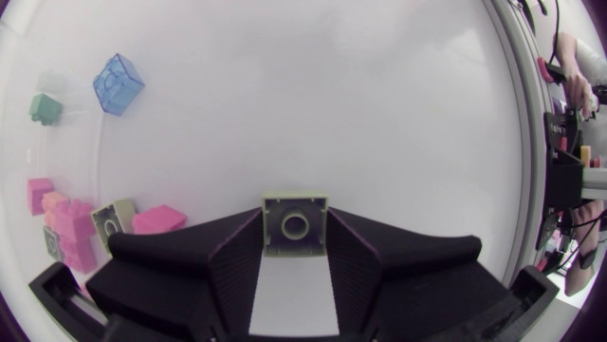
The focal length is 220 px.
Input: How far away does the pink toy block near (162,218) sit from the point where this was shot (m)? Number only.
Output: 0.101
